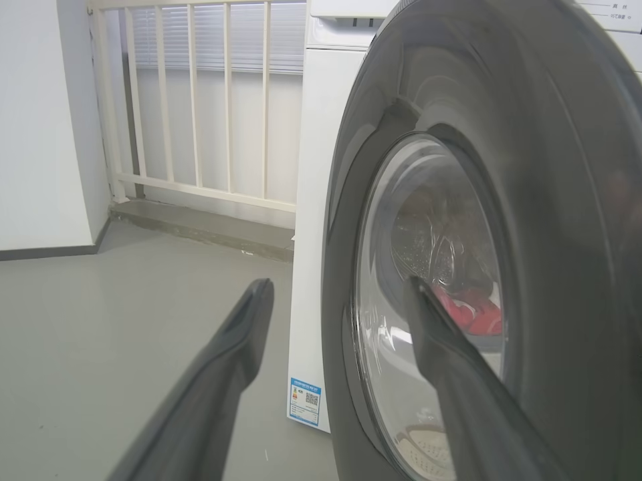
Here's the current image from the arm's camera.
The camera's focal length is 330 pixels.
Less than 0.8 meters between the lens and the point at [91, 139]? No.
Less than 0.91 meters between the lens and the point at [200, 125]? No.
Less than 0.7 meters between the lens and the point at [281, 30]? No.
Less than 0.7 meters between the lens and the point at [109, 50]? No.
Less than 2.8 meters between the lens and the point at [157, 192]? Yes.
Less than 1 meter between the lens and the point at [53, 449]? Yes.
